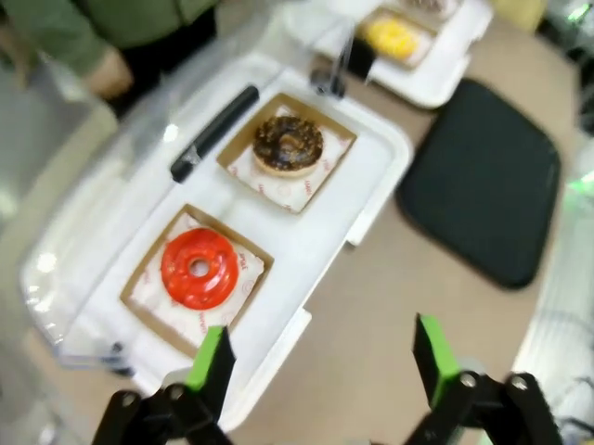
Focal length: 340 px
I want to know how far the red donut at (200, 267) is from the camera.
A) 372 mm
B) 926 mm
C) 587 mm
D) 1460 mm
A
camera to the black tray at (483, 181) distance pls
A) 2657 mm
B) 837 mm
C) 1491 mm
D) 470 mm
D
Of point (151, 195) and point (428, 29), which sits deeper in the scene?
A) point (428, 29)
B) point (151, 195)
A
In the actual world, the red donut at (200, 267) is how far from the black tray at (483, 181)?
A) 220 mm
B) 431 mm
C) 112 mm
B
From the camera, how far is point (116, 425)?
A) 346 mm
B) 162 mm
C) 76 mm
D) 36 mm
C
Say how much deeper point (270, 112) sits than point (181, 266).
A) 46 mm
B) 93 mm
B
